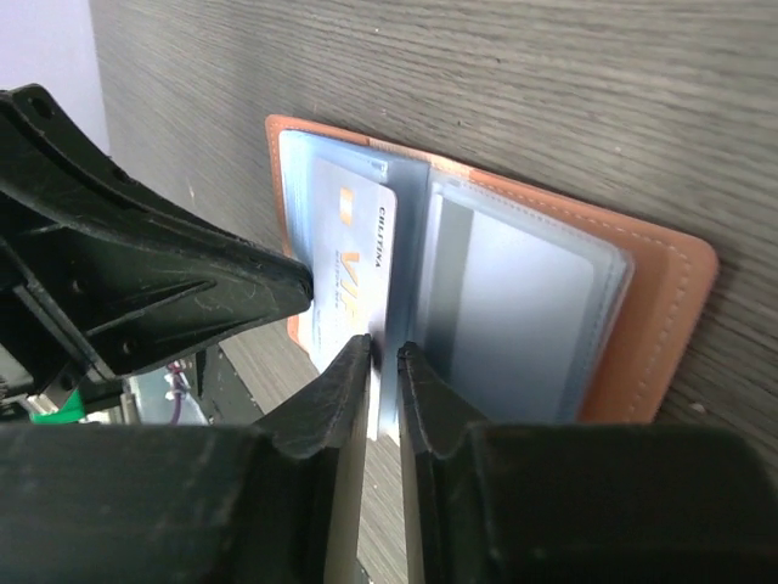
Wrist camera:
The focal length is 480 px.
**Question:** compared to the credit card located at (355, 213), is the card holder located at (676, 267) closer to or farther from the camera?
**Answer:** Closer

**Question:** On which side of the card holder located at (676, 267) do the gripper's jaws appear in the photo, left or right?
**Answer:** Left

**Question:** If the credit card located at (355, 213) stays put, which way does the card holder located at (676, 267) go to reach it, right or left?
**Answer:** Left

